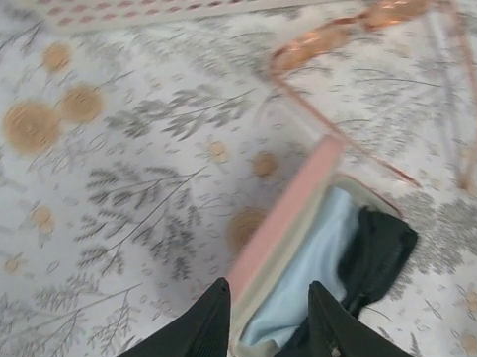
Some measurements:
**Could you tell me how far to the left or right the dark black-framed sunglasses at (x=377, y=250) is from the fingers? Answer in inches. Round it. Leave out the unit. Positive means left.**
-3

**Moving forward 3 inches along where it's aimed, does the hand stay short of the dark black-framed sunglasses at (x=377, y=250)?**
yes

**By how much should the gripper move forward to bring its tips level with the open pink case at (x=286, y=228)? Answer in inches. Round it. Leave out the unit.**
3

